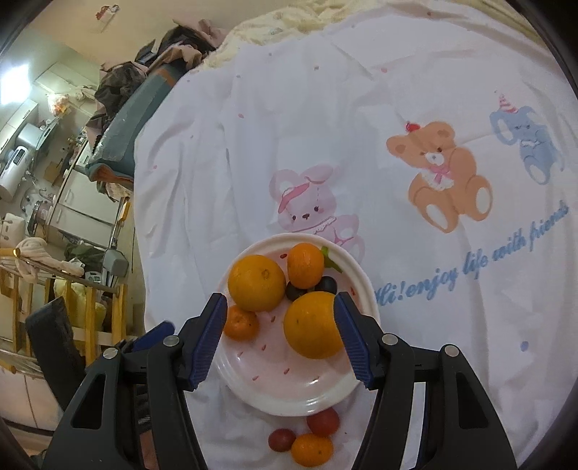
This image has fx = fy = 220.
Considering only the image's vertical axis, the way the plate located at 280,382 lies from the smaller orange located at 306,261 is down.
The way the large orange located at 255,283 must go, vertically in the frame, to land at the plate located at 280,382 is down.
